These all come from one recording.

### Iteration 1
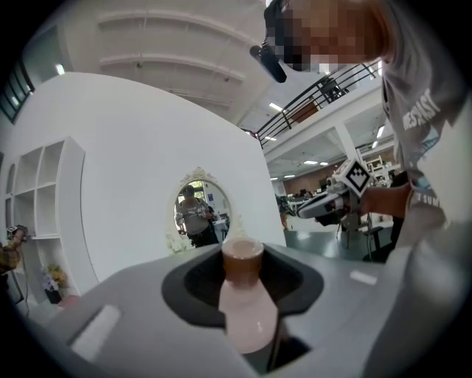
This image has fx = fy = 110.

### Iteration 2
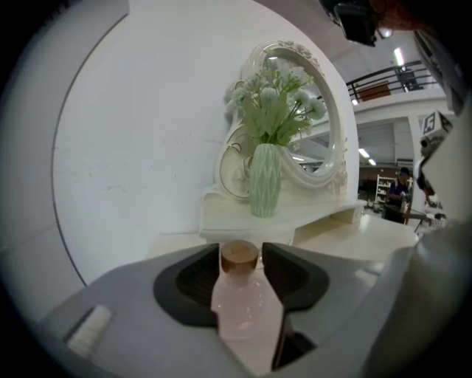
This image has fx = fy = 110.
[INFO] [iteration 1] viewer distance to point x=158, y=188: 0.7 m
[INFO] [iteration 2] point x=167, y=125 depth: 0.2 m
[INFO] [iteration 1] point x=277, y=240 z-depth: 1.2 m
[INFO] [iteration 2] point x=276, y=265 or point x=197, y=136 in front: point x=276, y=265
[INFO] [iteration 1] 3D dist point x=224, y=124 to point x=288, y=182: 6.7 m
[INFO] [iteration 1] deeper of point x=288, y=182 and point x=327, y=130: point x=288, y=182
